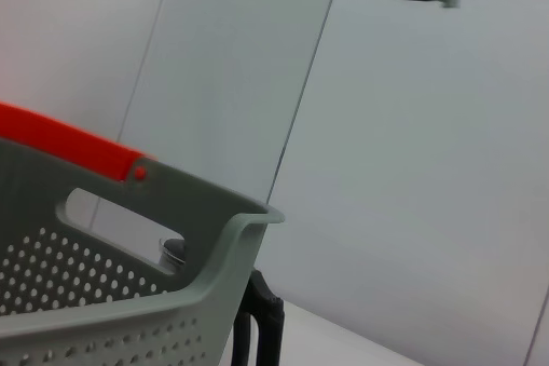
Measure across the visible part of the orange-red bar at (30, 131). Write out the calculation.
True span ≈ 2.4 cm
Edges: (27, 145), (36, 113)
Span in pixels = √((36 − 27)² + (145 − 113)²) = 33 px
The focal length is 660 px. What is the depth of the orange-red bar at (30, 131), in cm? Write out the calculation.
Distance from the camera = focal length × true span ÷ span in pixels = 660 × 2.4 ÷ 33 = 48.0 cm
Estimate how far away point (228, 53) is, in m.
0.747
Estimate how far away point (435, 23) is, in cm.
88.9
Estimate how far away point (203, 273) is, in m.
0.303
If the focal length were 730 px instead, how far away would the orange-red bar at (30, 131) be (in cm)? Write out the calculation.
Distance from the camera = focal length × true span ÷ span in pixels = 730 × 2.4 ÷ 33 = 53.1 cm
